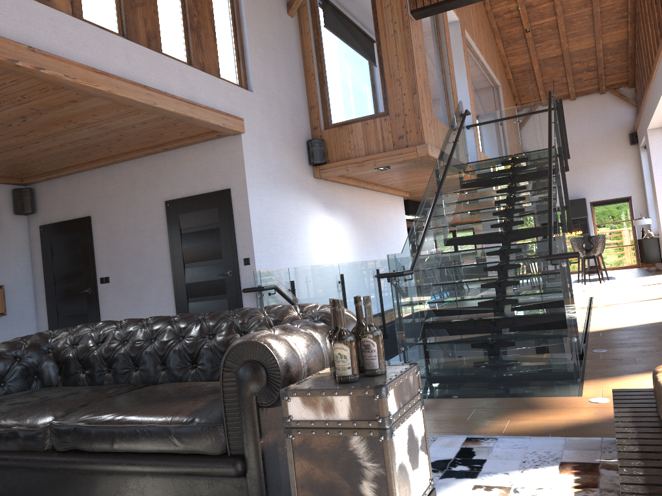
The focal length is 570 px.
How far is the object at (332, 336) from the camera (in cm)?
211.7
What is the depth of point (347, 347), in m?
1.977
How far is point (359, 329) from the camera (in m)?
2.127
